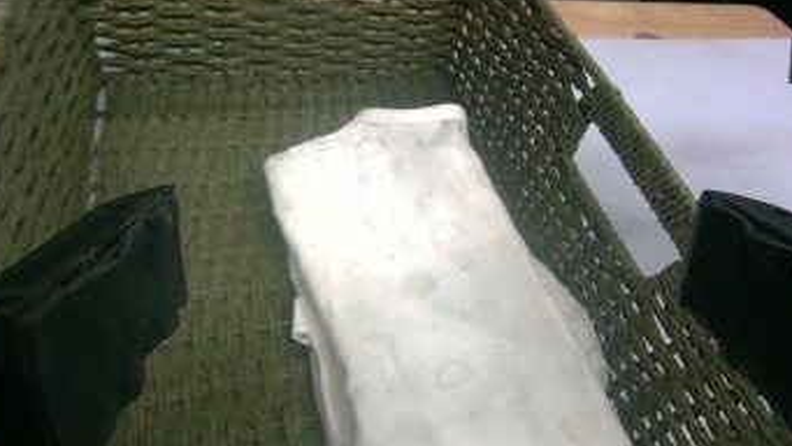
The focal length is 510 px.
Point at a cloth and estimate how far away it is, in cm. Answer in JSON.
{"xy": [416, 259], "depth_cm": 26.3}
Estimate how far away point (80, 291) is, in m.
0.062
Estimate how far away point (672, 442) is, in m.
0.221
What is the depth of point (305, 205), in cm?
26.4
